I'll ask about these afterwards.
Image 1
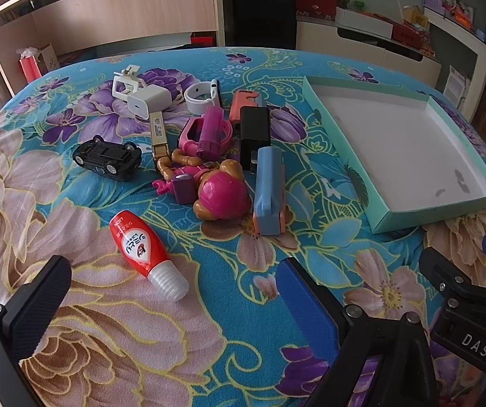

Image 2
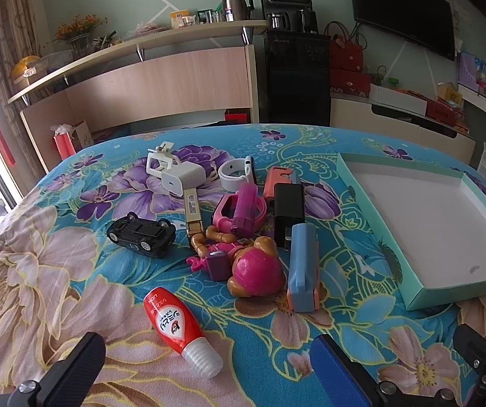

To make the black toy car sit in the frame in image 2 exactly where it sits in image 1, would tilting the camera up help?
No.
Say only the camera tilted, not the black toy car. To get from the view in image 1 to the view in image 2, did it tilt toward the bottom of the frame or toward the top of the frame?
Toward the top of the frame.
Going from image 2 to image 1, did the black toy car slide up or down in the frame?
Up.
